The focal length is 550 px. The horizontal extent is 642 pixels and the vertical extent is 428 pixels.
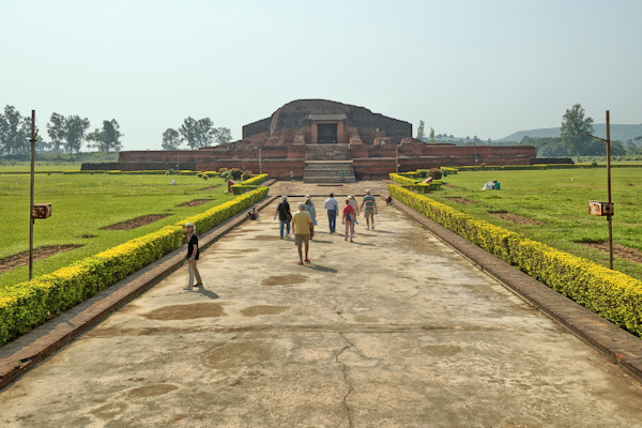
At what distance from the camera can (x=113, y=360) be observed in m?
5.40

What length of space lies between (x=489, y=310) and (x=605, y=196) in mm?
18563

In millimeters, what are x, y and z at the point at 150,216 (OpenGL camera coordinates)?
(-5635, -88, -18109)

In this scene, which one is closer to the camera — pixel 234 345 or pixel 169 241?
pixel 234 345

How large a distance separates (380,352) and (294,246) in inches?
273

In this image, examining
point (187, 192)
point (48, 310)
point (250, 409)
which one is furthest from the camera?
point (187, 192)

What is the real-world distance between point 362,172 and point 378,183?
181 inches

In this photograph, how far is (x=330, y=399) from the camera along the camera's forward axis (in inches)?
173

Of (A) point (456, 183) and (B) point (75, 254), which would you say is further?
(A) point (456, 183)

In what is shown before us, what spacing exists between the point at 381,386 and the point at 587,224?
39.7ft

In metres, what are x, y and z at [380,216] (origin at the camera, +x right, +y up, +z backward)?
(1.99, -0.09, -18.36)

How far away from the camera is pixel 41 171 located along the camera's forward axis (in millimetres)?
57562

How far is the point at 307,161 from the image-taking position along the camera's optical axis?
48094 mm

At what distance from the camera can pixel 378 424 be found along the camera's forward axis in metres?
3.99

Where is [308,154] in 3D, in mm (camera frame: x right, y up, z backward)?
(-1139, 5498, -50781)

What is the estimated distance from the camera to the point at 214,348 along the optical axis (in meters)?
5.65

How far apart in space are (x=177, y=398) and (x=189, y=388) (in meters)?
0.20

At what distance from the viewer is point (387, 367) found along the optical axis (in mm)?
5082

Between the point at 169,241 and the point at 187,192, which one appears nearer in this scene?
the point at 169,241

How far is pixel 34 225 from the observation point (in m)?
15.7

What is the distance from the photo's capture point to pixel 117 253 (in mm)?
8781

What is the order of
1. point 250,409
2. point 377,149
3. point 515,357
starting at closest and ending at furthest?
point 250,409
point 515,357
point 377,149

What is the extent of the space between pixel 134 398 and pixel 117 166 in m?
55.3
